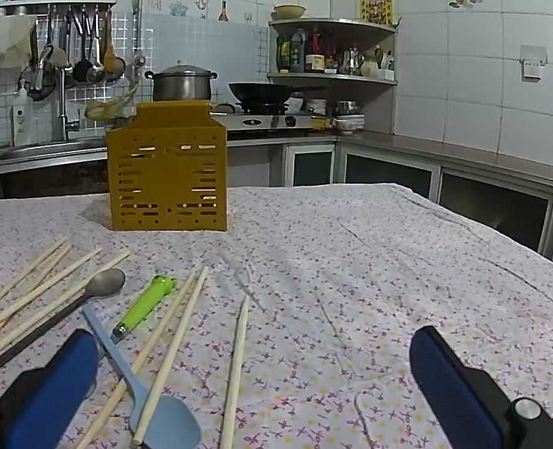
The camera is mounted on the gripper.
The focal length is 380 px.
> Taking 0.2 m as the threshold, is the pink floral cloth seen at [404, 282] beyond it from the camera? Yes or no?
Yes
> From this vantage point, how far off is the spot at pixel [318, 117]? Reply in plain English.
Depth: 1.8 m.
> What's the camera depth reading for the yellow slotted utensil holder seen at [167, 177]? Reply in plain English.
That's 0.4 m.
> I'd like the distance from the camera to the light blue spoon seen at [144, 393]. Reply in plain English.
The depth is 0.2 m.
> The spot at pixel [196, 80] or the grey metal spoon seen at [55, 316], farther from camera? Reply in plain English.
The spot at pixel [196, 80] is the more distant one.
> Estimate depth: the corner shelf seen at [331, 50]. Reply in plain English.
About 2.0 m from the camera.
